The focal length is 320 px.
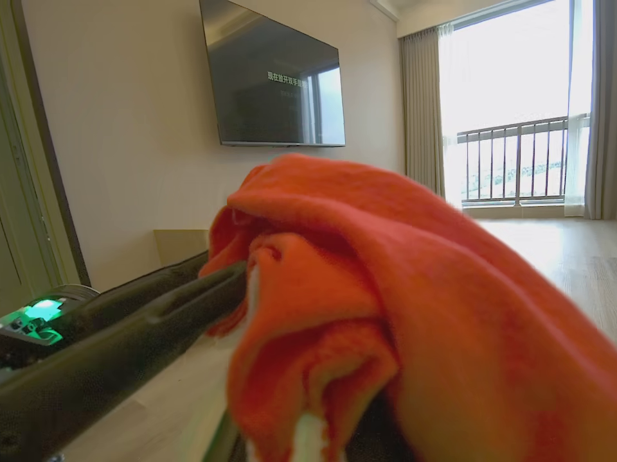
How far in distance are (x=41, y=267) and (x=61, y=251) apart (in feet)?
0.382

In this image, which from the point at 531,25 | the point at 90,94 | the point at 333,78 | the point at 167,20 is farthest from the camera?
the point at 531,25

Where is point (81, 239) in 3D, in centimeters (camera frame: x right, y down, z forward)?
(-89.1, 3.2, 124.5)

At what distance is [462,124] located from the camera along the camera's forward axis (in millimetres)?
3360

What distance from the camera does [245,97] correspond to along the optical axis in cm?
174.9

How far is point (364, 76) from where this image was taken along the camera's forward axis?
287.2 centimetres

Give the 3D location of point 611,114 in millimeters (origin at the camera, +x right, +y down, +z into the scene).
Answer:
(2458, -947, 2502)

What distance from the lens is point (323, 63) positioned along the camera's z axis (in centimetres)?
230.2

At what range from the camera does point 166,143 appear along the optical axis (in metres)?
1.575

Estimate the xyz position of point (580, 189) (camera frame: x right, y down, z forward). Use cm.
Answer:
(243.4, -37.0, 280.0)

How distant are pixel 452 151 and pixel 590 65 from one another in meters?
1.272

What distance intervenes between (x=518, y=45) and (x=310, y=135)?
7.769 feet

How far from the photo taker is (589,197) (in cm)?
268.5

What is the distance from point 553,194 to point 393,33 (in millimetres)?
2298

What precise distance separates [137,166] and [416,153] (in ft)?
9.317

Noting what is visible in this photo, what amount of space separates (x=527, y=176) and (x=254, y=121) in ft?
9.172

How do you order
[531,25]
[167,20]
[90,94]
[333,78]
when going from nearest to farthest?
1. [90,94]
2. [167,20]
3. [333,78]
4. [531,25]

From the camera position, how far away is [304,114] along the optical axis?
2.125 metres

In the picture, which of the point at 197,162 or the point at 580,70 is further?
the point at 580,70

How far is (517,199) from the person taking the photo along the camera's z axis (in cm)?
318.3

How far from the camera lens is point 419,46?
328.5cm

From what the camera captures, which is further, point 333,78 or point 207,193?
point 333,78

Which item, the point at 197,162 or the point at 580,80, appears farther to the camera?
the point at 580,80
